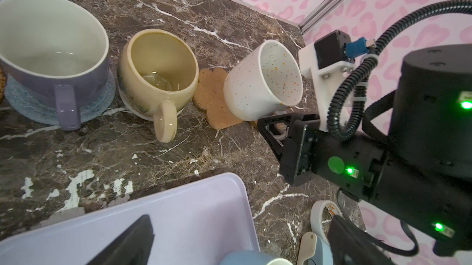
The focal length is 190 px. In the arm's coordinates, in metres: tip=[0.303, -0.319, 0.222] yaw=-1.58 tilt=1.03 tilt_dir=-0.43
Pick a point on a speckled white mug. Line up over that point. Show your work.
Speckled white mug: at (263, 84)
Where the gripper would land: (150, 217)
Error right in the picture ~ 0.072 m
Error up in the picture ~ 0.137 m
Picture right, in the arm's axes = (cos(yaw), sin(yaw)) = (cos(-1.58), sin(-1.58)) = (-0.009, -1.000)
Picture up, in the arm's axes = (-sin(yaw), cos(yaw)) = (1.000, -0.009)
Move = error right * picture right + error up * picture up = 0.072 * (-0.009, -1.000) + 0.137 * (1.000, -0.009) = (0.136, -0.073) m
Goal = tip + move = (0.303, -0.319) + (0.136, -0.073) = (0.439, -0.392) m
Distance to move = sqrt(0.136**2 + (-0.073)**2) = 0.154 m
Lined up before the move (within 0.02 m)? 0.154 >= 0.02, so no
